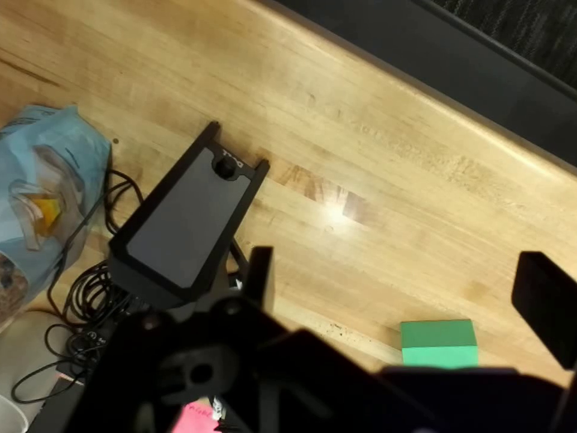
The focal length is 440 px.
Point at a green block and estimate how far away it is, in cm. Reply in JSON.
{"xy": [439, 343], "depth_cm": 45.5}
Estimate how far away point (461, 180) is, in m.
0.382
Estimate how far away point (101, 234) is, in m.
0.475
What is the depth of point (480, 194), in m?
0.388
